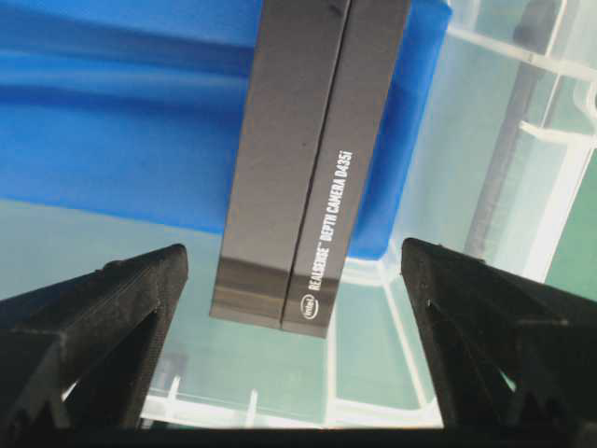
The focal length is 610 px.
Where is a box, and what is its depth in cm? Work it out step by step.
Location: (304, 159)
Edge pixels: (239, 145), (368, 169)
Span in pixels = sqrt((368 - 239)^2 + (169 - 145)^2) = 131 px
Real span: about 5.1 cm
Depth = focal length * real span / span in pixels = 610 * 5.1 / 131 = 23.7 cm
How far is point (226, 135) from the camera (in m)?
0.321
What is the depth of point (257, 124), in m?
0.232
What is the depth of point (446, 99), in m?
0.299
